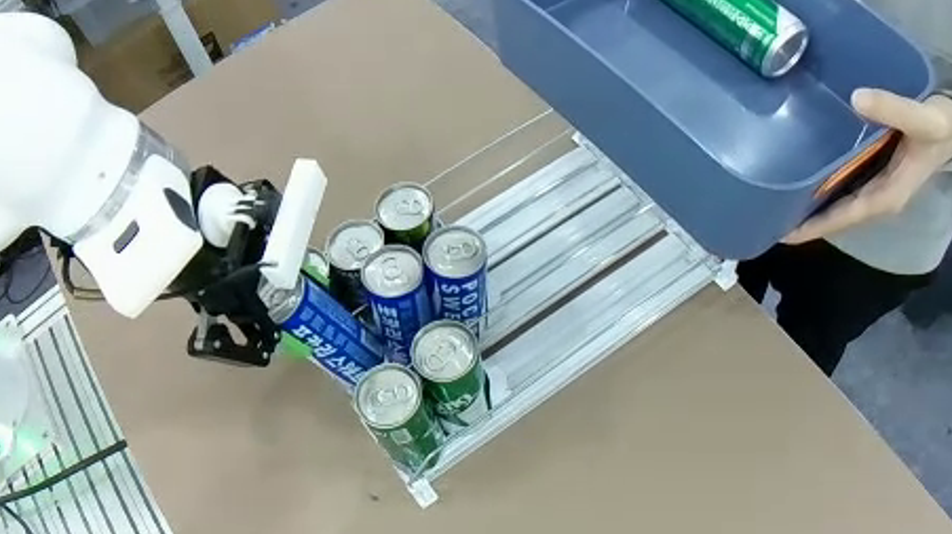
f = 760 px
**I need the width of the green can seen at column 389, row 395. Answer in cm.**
4.4

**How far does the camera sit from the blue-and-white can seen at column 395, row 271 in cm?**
60.2

